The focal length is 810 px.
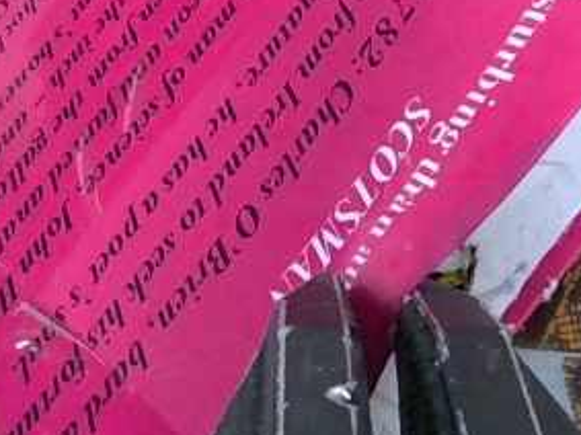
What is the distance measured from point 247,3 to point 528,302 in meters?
0.064

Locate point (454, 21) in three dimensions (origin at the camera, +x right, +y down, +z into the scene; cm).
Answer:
(2.3, -2.7, 11.2)

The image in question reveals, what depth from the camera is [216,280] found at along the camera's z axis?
4.50 inches

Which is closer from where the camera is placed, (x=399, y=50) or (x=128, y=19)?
(x=399, y=50)

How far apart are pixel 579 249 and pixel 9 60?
10.7cm

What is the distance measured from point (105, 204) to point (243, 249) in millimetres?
28

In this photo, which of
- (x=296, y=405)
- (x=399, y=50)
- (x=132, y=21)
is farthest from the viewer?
(x=132, y=21)

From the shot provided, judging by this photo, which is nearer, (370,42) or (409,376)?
(409,376)

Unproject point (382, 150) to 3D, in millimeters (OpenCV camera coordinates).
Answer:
(12, -9, 109)

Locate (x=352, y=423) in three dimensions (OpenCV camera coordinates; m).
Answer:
(0.005, 0.017, 0.068)

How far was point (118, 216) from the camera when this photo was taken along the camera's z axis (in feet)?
0.419

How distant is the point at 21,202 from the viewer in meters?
0.139

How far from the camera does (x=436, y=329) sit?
0.081 m

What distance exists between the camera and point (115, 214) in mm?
128

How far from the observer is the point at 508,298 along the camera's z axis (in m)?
0.108

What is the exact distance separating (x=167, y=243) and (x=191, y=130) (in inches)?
0.74

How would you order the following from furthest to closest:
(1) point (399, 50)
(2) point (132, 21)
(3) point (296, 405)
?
1. (2) point (132, 21)
2. (1) point (399, 50)
3. (3) point (296, 405)

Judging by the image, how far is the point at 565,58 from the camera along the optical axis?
103mm

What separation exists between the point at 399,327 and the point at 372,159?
0.026 metres

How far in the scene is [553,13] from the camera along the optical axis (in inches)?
4.16

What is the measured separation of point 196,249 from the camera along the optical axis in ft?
0.387

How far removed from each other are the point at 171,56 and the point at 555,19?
6.2 centimetres

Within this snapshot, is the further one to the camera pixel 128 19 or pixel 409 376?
pixel 128 19
